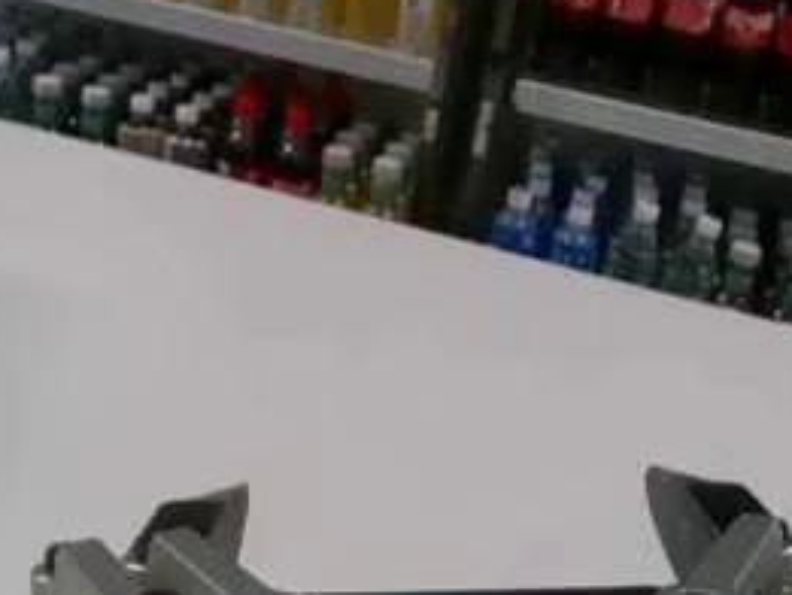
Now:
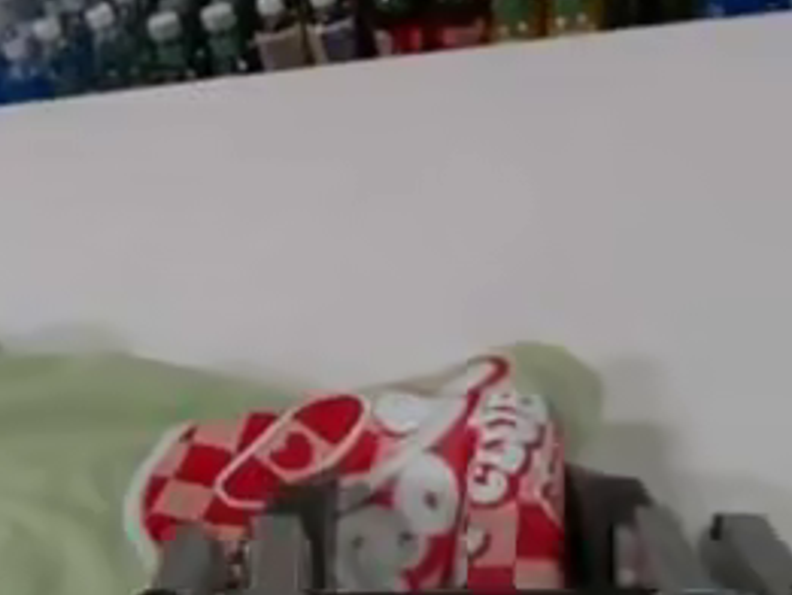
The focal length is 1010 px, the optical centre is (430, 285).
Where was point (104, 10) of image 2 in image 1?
[3, 53]
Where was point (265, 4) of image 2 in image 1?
[138, 102]
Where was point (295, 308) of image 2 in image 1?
out of view
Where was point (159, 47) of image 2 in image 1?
[36, 101]
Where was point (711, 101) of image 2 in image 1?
[284, 253]
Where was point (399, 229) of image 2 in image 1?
[25, 249]
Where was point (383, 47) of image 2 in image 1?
[220, 174]
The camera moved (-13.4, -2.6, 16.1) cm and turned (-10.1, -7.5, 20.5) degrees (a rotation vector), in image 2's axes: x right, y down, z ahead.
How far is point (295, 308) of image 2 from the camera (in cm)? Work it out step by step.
Same point in image 1: out of view, so can't triangulate
Depth: about 32.9 cm
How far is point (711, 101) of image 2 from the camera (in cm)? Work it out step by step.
Same point in image 1: (284, 253)
Lens distortion: small
Corrected for the turn = (284, 253) rotated by (10.1, 7.5, -20.5) degrees = (380, 107)
Disparity in x = 380 - 711 = -331 px
Pixels from centre = 380 - 430 = -50 px
Depth = (focal length * move right - pixels from centre * move ahead) / disparity = (1010 * (-13.4) - (-50) * 16.1) / (-331) = (-13534 - (-805)) / (-331) = -12729 / (-331) = 38.5 cm
